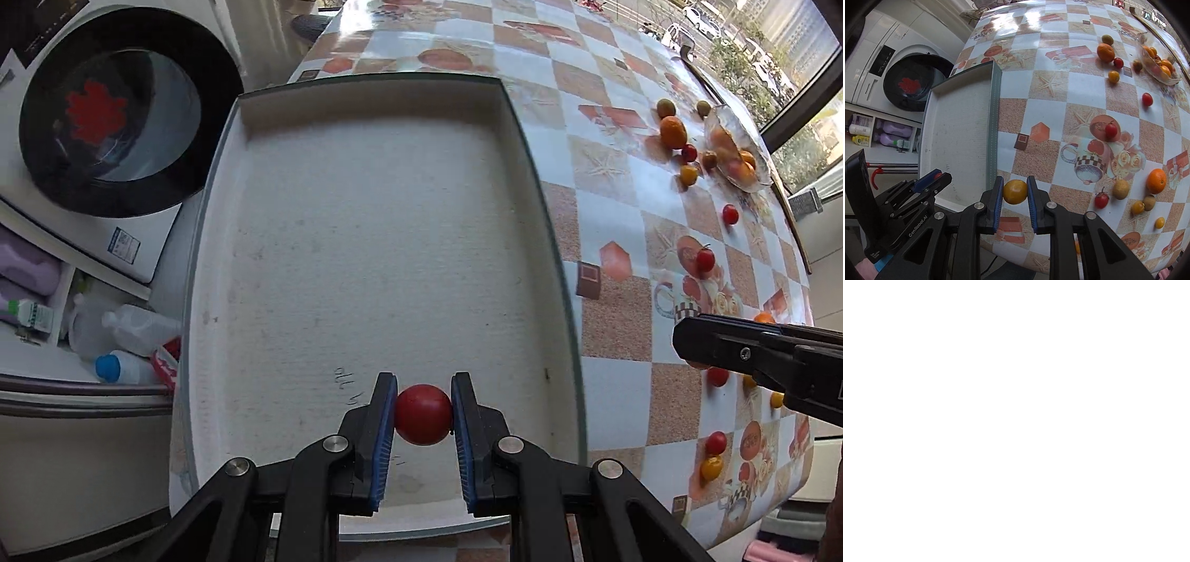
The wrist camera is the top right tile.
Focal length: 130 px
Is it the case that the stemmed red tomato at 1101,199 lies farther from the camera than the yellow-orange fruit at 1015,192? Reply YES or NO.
YES
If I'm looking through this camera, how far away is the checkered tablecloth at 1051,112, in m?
0.198 m
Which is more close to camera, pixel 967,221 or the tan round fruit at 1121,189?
pixel 967,221
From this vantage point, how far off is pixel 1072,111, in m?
0.185 m
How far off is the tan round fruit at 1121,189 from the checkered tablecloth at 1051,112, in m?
0.155 m
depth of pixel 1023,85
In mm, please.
223 mm
